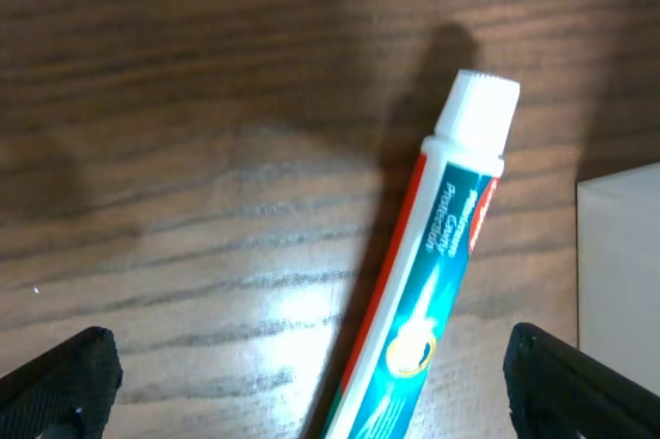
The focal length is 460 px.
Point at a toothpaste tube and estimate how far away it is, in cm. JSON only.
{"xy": [458, 170], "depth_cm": 11.4}
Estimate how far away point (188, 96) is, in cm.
11.8
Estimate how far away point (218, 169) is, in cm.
12.3
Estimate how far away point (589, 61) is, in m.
0.137
